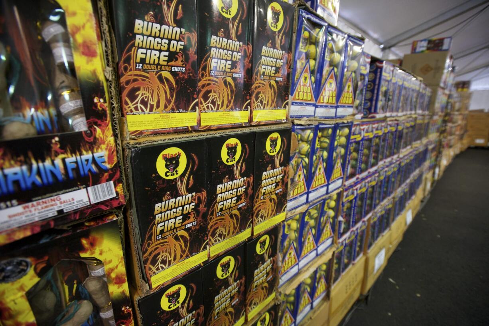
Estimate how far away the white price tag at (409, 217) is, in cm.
346.3
